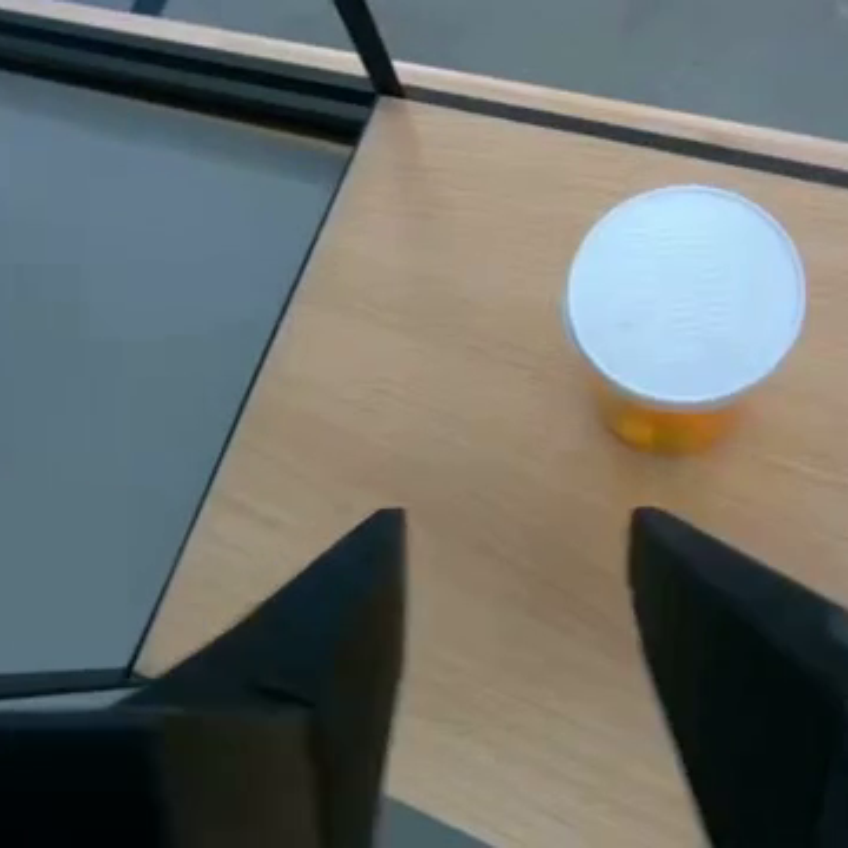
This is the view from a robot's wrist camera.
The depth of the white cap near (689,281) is 5.8in.
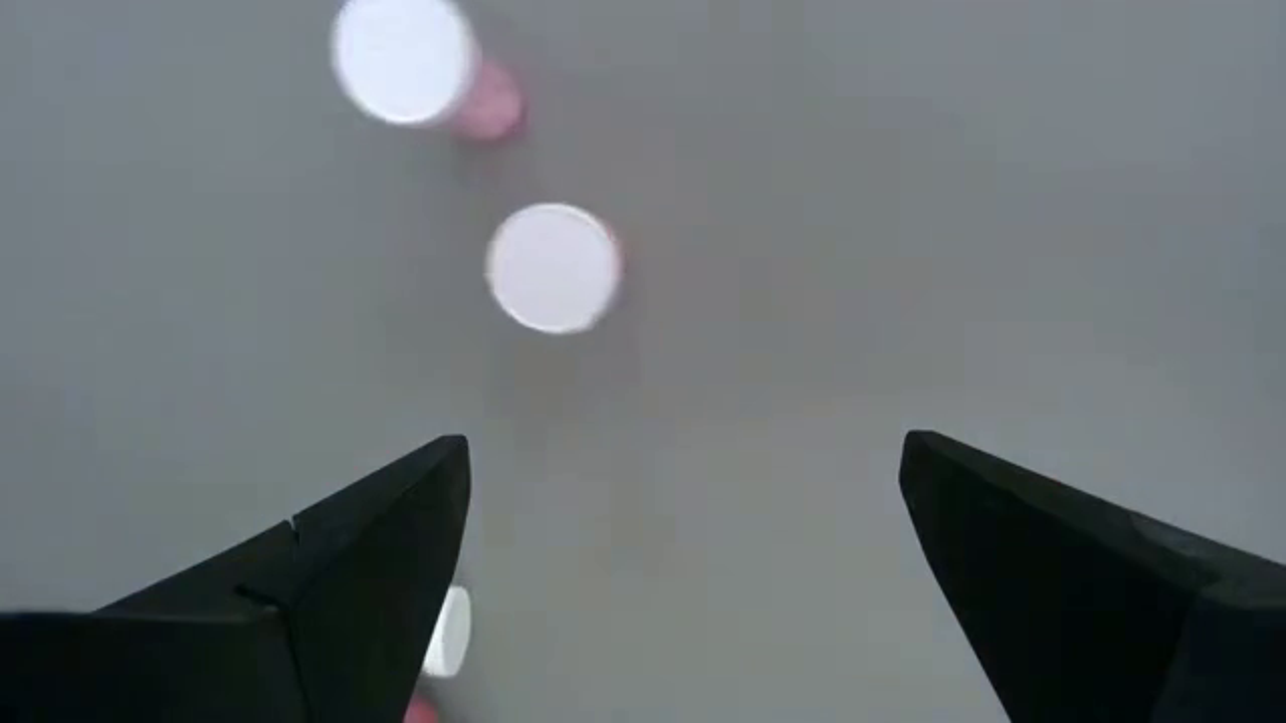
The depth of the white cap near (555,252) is 5.1in.
